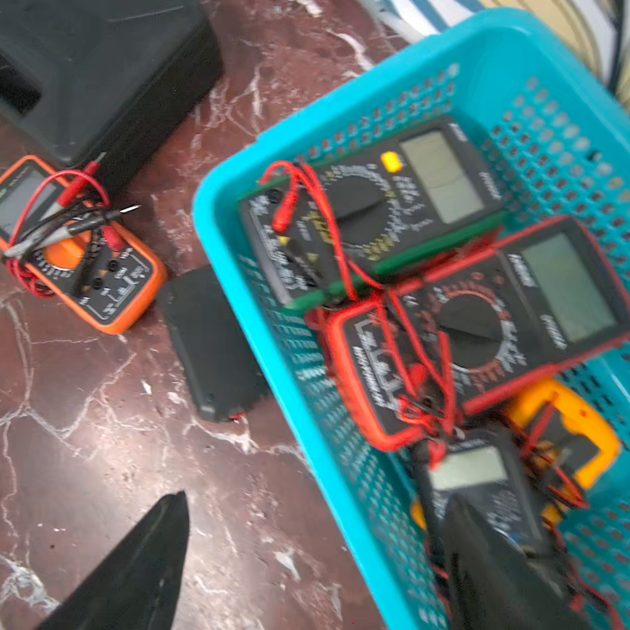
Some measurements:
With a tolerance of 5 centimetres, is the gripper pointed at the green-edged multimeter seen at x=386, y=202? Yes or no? no
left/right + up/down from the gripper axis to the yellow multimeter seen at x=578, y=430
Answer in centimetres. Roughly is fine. 18 right / 9 down
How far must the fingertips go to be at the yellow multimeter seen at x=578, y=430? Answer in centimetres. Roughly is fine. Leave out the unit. 23
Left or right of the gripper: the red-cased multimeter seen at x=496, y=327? right
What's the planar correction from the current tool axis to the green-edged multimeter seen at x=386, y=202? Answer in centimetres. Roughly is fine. 5 right / 4 up
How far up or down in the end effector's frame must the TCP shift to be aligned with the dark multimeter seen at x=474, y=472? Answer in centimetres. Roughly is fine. 9 down
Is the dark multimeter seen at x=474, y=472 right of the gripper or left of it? right
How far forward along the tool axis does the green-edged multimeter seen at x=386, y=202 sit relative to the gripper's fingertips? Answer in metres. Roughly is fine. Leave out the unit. 0.17
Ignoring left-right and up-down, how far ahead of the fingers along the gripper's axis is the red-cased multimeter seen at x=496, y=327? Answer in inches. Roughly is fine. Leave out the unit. 5
